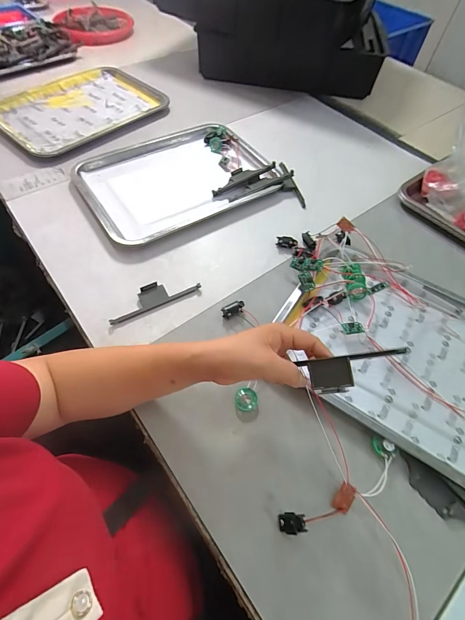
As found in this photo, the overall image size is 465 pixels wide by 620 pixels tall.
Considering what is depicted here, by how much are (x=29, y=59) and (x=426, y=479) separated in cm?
122.1

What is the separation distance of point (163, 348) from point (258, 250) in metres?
0.273

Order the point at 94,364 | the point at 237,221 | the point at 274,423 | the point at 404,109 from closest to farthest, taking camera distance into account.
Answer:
1. the point at 94,364
2. the point at 274,423
3. the point at 237,221
4. the point at 404,109

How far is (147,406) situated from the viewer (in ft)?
1.216

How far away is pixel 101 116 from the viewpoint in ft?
2.340

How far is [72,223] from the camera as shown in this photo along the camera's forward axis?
0.526 m

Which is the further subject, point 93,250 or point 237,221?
point 237,221

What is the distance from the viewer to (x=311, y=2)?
0.656m

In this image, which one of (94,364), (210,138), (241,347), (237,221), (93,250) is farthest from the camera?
(210,138)

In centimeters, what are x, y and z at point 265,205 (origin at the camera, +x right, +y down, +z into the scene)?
(6.2, -19.8, 58.1)

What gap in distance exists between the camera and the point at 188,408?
0.374 m

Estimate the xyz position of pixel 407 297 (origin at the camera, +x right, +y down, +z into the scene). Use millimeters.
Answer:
(273, -19, 480)

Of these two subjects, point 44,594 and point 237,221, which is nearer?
point 44,594

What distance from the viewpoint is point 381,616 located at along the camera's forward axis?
0.284 metres

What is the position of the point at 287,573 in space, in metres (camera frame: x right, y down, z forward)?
(0.053, 0.254, 0.296)

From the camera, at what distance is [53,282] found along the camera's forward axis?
0.466 meters

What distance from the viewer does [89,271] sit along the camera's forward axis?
477 mm

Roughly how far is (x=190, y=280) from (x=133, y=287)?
87mm

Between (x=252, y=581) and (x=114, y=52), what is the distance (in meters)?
1.221

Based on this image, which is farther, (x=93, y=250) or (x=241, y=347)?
(x=93, y=250)

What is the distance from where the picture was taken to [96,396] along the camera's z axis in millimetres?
334

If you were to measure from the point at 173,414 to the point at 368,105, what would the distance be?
945 mm

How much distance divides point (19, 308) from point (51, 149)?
0.359 metres
